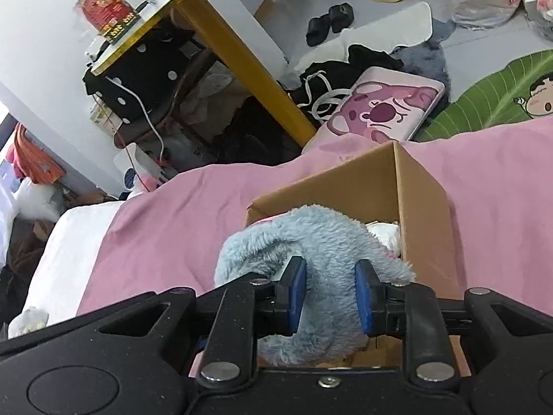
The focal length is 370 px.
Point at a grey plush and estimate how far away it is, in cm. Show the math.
Pixel: (330, 240)
Endpoints: (275, 217), (358, 348)
Size in pixels = √((358 - 275)² + (348 - 217)²) = 155 px
Actual size ≈ 6.2 cm
Depth = focal length · actual size / size in pixels = 370 · 6.2 / 155 = 14.8 cm
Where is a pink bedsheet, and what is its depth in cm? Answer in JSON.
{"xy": [532, 189], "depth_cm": 27.1}
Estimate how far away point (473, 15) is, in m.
1.07
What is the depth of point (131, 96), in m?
1.09
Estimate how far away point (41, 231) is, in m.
1.74
